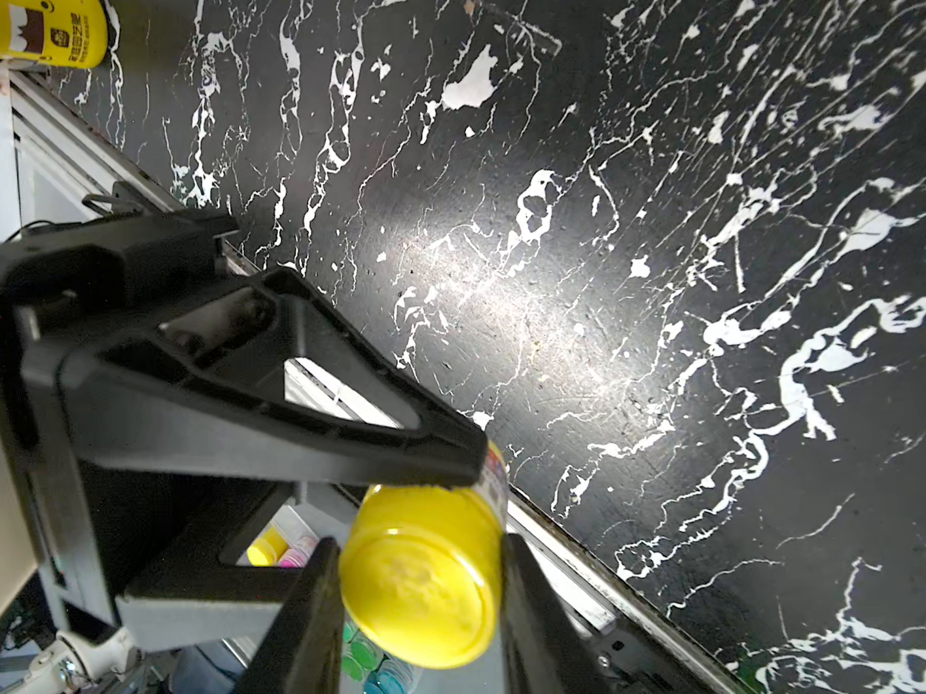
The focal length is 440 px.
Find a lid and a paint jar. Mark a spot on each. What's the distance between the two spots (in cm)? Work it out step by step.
Lid: pixel (416, 600), depth ≈ 8.3 cm
Paint jar: pixel (421, 558), depth ≈ 8.0 cm
Offset across the image ≈ 0.8 cm
Depth offset = 8.3 − 8.0 = 0.3 cm
Straight-line distance = √(offset across the image² + depth offset²) = √(0.8² + 0.3²) = 0.9 cm
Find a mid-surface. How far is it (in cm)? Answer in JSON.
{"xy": [661, 169], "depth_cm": 24.0}
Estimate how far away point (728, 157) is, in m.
0.226
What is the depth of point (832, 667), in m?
0.270
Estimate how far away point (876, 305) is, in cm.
21.4
